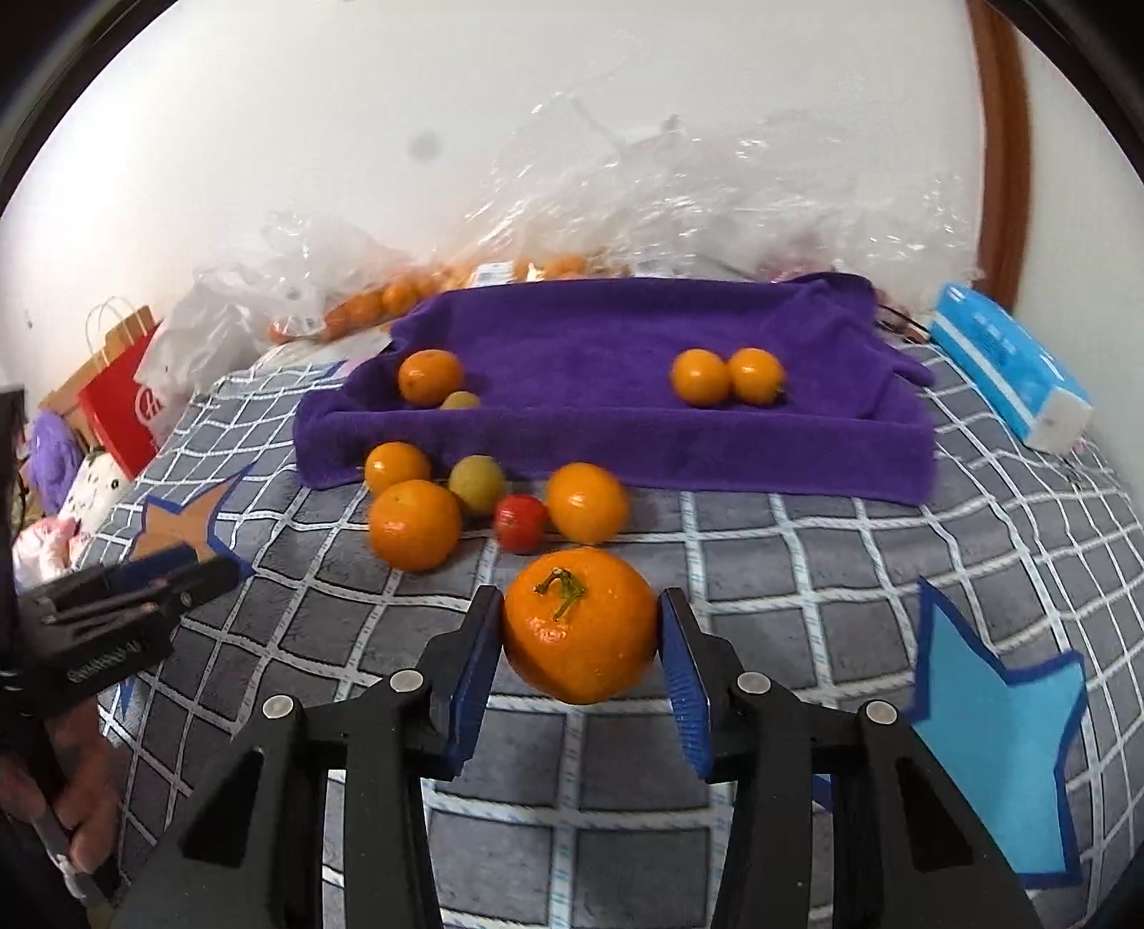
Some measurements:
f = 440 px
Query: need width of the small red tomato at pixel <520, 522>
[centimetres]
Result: Roughly 2.2 centimetres.
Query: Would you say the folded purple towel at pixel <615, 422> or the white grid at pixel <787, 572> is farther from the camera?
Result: The folded purple towel is further away.
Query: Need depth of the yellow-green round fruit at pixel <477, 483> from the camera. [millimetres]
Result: 186 millimetres, roughly.
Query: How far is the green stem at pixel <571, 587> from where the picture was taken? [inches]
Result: That's 4.1 inches.
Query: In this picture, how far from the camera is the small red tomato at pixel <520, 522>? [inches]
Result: Looks like 6.8 inches.
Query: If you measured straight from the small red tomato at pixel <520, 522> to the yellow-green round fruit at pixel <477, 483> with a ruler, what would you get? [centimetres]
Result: 2.9 centimetres
